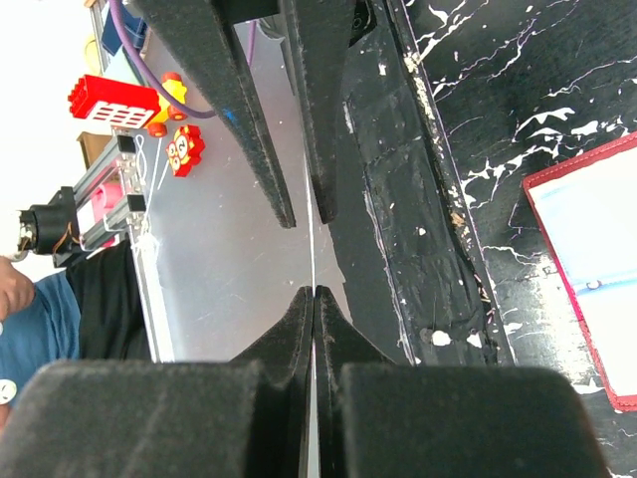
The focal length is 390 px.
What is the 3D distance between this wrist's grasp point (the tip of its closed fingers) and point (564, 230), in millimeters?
193

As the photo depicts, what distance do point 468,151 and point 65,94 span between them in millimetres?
2570

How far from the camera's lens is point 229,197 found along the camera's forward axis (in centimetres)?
50.6

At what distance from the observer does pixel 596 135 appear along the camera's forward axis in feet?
0.81

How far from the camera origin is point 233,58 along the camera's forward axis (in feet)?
0.32

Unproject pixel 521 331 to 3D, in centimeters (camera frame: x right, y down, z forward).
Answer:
(14.7, 6.4, 28.2)

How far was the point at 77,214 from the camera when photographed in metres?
0.85

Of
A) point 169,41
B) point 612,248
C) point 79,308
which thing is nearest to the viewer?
point 169,41

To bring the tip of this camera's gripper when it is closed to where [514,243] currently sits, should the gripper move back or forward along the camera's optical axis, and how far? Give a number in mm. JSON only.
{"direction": "forward", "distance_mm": 133}

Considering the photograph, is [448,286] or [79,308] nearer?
[448,286]

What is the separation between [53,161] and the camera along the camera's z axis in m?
2.10

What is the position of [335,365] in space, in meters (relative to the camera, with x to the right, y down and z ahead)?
(0.003, 0.024, 0.075)

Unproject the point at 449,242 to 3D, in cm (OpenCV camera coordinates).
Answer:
(10.6, 0.0, 31.8)

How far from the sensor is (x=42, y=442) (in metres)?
0.03

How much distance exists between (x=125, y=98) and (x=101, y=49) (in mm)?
313

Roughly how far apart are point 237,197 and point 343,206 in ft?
0.56

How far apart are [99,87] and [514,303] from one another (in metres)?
0.54

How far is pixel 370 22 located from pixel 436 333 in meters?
0.28

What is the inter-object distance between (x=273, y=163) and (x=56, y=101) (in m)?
2.61

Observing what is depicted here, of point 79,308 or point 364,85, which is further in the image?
point 79,308

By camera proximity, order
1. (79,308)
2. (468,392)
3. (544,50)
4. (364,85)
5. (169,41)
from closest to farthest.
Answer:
(468,392) < (169,41) < (544,50) < (364,85) < (79,308)

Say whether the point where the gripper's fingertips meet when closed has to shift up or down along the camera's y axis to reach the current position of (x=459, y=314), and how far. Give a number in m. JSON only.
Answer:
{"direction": "down", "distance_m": 0.038}

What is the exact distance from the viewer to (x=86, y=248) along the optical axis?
82.5 cm

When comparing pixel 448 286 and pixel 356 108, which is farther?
pixel 356 108

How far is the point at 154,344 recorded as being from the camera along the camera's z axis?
26.66 inches

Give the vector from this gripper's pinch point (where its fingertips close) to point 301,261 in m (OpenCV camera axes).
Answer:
(-0.018, 0.000, 0.277)

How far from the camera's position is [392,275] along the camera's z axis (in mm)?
353
